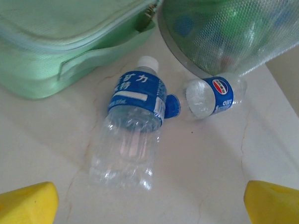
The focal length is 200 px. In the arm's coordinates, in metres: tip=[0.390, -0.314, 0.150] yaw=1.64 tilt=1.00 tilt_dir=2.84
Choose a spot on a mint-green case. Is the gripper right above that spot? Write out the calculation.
Mint-green case: pixel (53, 44)
Spot straight below the gripper: (88, 204)
Offset right in the picture ≈ -0.060 m
Offset up in the picture ≈ 0.100 m
Picture right, in the arm's axes = (cos(yaw), sin(yaw)) = (cos(1.64), sin(1.64)) = (-0.069, 0.998)
Picture up, in the arm's axes = (-sin(yaw), cos(yaw)) = (-0.998, -0.069)
Move = offset right × picture right + offset up × picture up = -0.060 × (-0.069, 0.998) + 0.100 × (-0.998, -0.069) = (-0.096, -0.067) m
New position = tip + move = (0.390, -0.314) + (-0.096, -0.067) = (0.294, -0.381) m
Length of the move = √((-0.096)² + (-0.067)²) = 0.117 m
Lined up (within 0.02 m)? 0.117 ≥ 0.02, so no
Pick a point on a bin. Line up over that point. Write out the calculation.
Bin: pixel (226, 34)
Spot straight below the gripper: (88, 204)
Offset right in the picture ≈ 0.143 m
Offset up in the picture ≈ 0.218 m
Picture right, in the arm's axes = (cos(yaw), sin(yaw)) = (cos(1.64), sin(1.64)) = (-0.069, 0.998)
Picture up, in the arm's axes = (-sin(yaw), cos(yaw)) = (-0.998, -0.069)
Move = offset right × picture right + offset up × picture up = 0.143 × (-0.069, 0.998) + 0.218 × (-0.998, -0.069) = (-0.227, 0.128) m
New position = tip + move = (0.390, -0.314) + (-0.227, 0.128) = (0.163, -0.186) m
Length of the move = √((-0.227)² + 0.128²) = 0.261 m
Lined up already (within 0.02 m)? 0.261 ≥ 0.02, so no
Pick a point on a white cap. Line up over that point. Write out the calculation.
White cap: pixel (148, 63)
Spot straight below the gripper: (88, 204)
Offset right in the picture ≈ 0.042 m
Offset up in the picture ≈ 0.158 m
Picture right, in the arm's axes = (cos(yaw), sin(yaw)) = (cos(1.64), sin(1.64)) = (-0.069, 0.998)
Picture up, in the arm's axes = (-sin(yaw), cos(yaw)) = (-0.998, -0.069)
Move = offset right × picture right + offset up × picture up = 0.042 × (-0.069, 0.998) + 0.158 × (-0.998, -0.069) = (-0.161, 0.031) m
New position = tip + move = (0.390, -0.314) + (-0.161, 0.031) = (0.229, -0.283) m
Length of the move = √((-0.161)² + 0.031²) = 0.164 m
Lined up already (within 0.02 m)? 0.164 ≥ 0.02, so no
